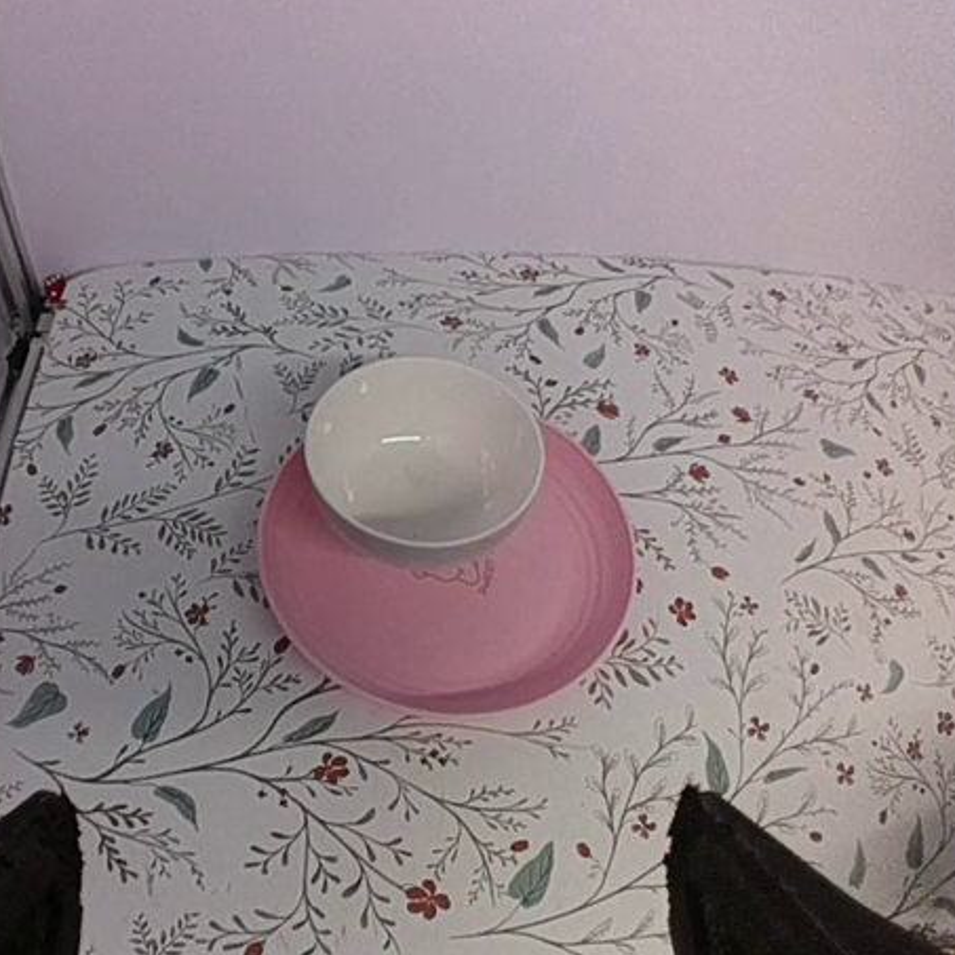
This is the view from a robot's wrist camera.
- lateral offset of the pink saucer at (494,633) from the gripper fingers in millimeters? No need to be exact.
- 61 mm to the right.
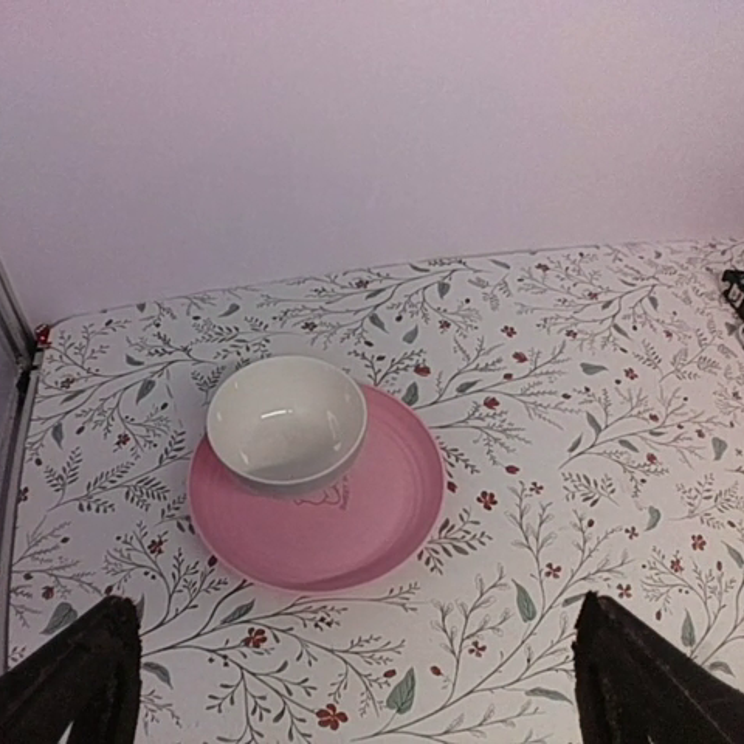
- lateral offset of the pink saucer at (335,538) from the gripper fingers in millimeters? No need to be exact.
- 16 mm to the left.
